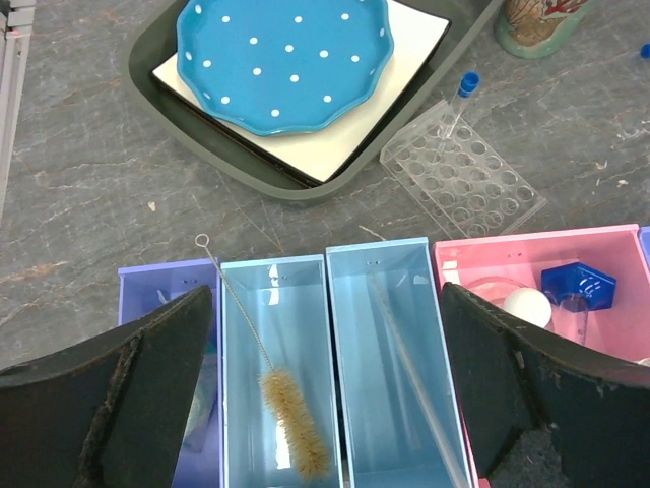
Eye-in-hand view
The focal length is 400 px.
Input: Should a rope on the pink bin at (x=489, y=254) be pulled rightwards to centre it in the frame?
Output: No.
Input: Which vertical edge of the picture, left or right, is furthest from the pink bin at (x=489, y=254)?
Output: Left.
